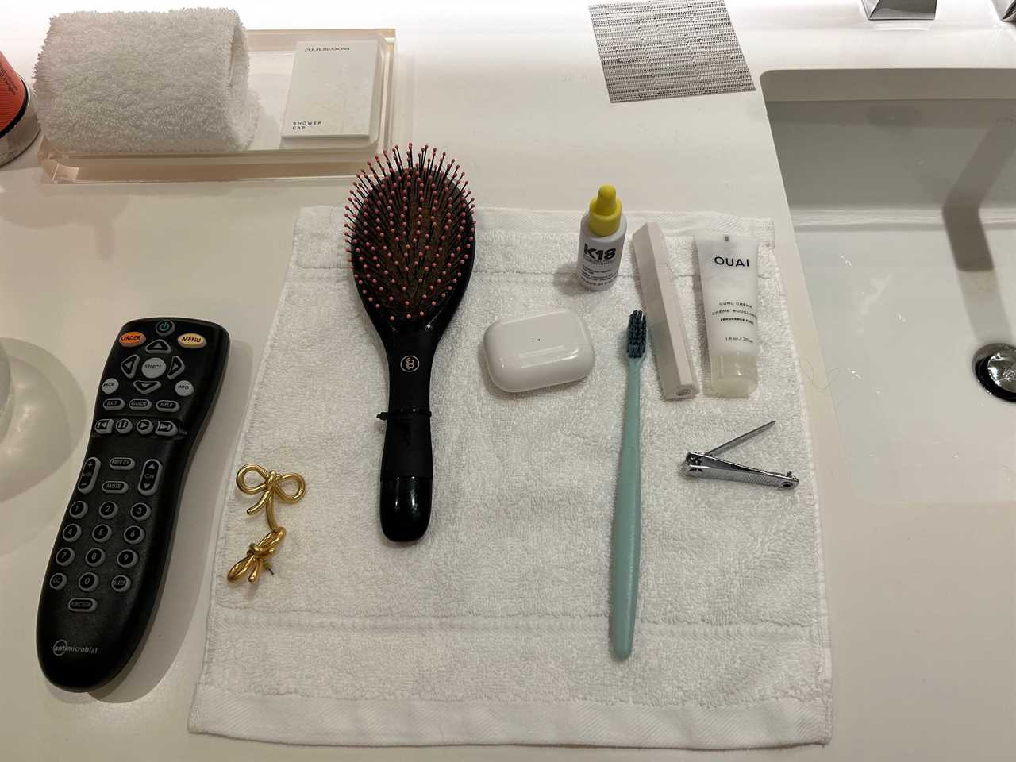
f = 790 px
The white washcloth at column 521, row 533 — how wide is it in reality? Measure in millimetres. Just the number.
313

The ouai tube width? Measure in millimetres. Just the number.
30

Can I get the width of the mint green toothbrush? Measure in millimetres. Just the number.
13

Determine the physical width of the black remote control. Measure in millimetres. Just the number.
53

Which sits closer to the camera, the ouai tube or the acrylic tray, in this frame?
ouai tube

